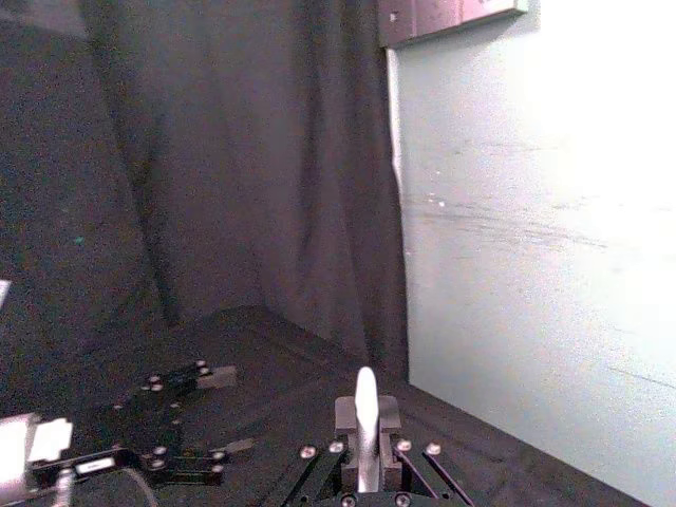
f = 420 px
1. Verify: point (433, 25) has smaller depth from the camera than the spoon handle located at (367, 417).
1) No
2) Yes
1
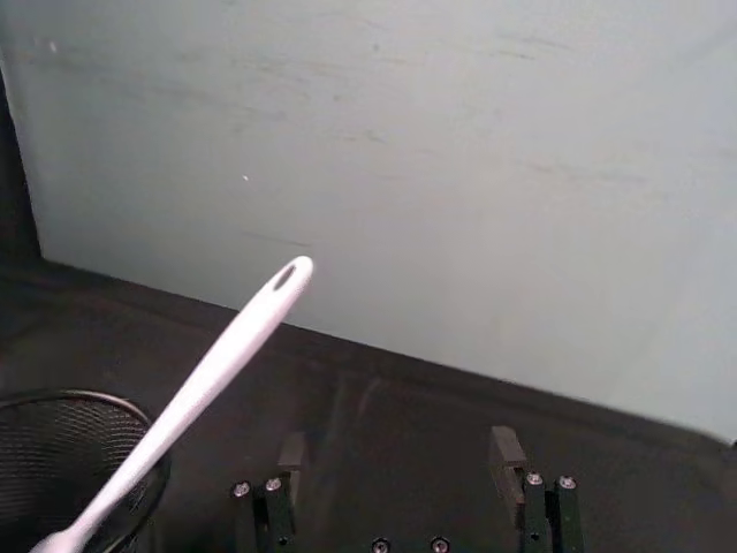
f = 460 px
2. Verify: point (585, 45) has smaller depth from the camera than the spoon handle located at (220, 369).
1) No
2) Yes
1
